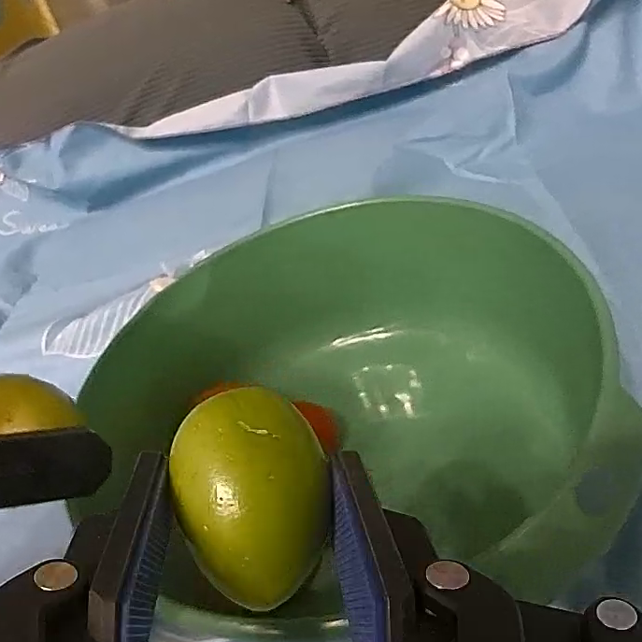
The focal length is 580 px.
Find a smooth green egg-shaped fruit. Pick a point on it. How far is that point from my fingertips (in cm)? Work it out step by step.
Where the fingertips would meet: at (255, 477), depth ≈ 12.9 cm
Smooth green egg-shaped fruit: at (250, 490), depth ≈ 10.0 cm
Ahead = object depth - fingertip depth = 10.0 - 12.9 = -2.9 cm
Right of the fingertips ≈ -0.1 cm
Down from the fingertips ≈ -0.6 cm
Straight-line distance = sqrt(ahead^2 + right^2 + down^2) = sqrt((-2.9)^2 + (-0.1)^2 + (-0.6)^2) = 3.0 cm
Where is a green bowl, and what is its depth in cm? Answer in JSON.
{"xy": [458, 342], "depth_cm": 25.8}
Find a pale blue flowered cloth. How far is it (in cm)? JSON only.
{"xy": [619, 140], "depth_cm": 37.5}
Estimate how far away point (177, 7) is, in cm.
57.7
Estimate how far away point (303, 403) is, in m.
0.254
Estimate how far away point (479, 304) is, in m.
0.245
